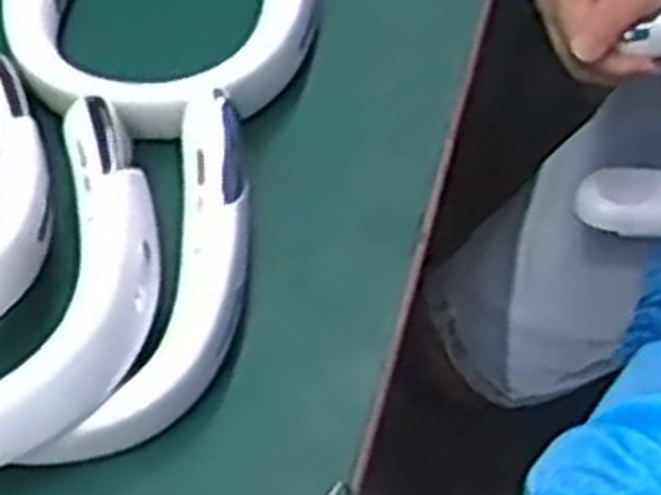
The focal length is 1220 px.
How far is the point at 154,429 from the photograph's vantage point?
23.59 inches

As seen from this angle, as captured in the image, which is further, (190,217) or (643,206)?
(643,206)

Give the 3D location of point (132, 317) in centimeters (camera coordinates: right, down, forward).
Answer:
(-9.3, 3.3, 57.4)

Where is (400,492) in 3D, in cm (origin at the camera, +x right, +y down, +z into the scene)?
(8.3, 29.3, 145.1)

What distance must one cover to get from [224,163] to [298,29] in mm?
130

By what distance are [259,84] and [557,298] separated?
0.354 m

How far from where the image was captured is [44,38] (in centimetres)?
72.2

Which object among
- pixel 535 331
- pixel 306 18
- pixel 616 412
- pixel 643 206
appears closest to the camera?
pixel 616 412

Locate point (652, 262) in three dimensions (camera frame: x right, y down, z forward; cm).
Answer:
(24.4, 1.2, 92.4)

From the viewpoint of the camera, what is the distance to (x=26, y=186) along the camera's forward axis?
62.8 cm

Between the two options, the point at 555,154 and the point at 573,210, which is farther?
the point at 555,154

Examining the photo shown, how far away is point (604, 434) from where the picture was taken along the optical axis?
0.418m

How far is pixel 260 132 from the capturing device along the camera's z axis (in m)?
0.709

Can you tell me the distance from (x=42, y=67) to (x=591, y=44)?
0.324 m

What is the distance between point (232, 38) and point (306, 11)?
0.051 metres

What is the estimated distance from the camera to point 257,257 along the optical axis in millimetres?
659

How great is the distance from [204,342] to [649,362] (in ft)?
0.829

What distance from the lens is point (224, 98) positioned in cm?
65.9

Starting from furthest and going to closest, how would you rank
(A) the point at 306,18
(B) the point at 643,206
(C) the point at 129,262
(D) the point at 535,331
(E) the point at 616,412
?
(D) the point at 535,331 → (B) the point at 643,206 → (A) the point at 306,18 → (C) the point at 129,262 → (E) the point at 616,412

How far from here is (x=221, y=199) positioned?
624 mm

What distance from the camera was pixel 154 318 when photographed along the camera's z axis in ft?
1.931

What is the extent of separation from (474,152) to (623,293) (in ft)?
0.760

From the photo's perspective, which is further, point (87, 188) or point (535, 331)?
point (535, 331)
